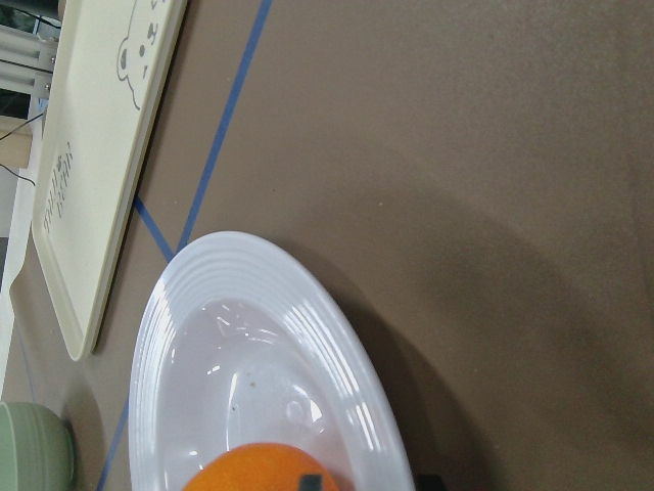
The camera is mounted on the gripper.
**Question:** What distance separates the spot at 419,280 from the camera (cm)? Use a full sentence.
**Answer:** Measured from the camera, the spot at 419,280 is 17.6 cm away.

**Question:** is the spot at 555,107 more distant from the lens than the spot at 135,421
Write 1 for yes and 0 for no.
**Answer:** 0

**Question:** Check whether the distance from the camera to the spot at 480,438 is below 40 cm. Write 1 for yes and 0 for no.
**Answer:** 1

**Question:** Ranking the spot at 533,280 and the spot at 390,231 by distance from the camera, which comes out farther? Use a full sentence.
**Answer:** Depth comparison of the spot at 533,280 and the spot at 390,231: the farther is the spot at 390,231.

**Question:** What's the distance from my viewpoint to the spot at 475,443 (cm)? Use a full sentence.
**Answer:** The estimated depth of the spot at 475,443 from the camera is 15.8 cm.

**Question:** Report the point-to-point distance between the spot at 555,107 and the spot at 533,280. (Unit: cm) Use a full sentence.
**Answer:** Between the spot at 555,107 and the spot at 533,280, the distance is 5.3 cm.

